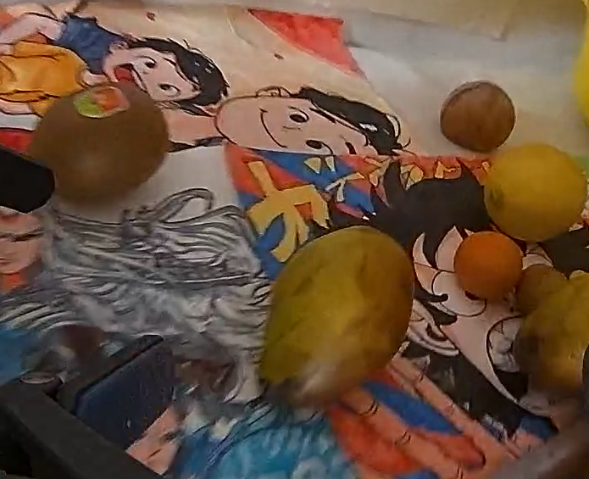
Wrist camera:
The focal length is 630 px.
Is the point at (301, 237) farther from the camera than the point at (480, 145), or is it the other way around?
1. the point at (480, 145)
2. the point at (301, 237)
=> 1
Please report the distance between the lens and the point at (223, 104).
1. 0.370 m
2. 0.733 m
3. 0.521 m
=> 1
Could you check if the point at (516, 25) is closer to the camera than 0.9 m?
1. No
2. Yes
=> 2
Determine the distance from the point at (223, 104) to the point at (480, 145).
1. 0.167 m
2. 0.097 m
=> 1
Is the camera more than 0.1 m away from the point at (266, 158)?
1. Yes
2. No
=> 1
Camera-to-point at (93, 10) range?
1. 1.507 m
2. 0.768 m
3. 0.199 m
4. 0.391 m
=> 4
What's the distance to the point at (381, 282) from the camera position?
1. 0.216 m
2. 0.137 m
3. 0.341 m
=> 1
